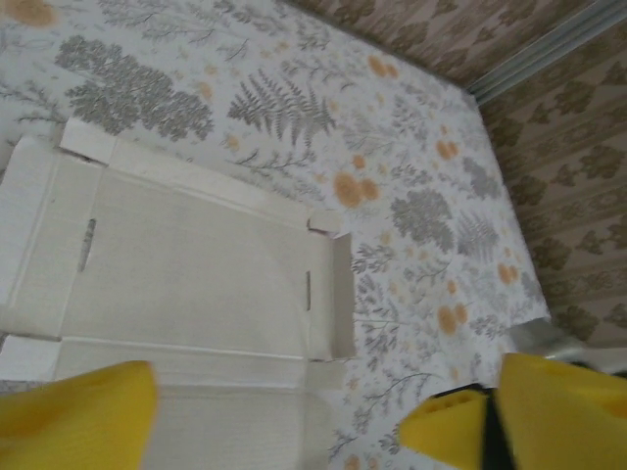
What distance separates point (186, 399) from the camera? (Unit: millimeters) It's 275 millimeters away.
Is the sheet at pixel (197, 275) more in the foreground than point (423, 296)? Yes.
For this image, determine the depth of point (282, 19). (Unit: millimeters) Close to 492 millimeters.
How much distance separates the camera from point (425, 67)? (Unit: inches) I'd estimate 30.3 inches.
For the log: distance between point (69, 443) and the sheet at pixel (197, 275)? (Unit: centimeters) Straight line: 25.1 centimeters.
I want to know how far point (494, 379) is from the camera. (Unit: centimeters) Close to 53.4 centimeters.
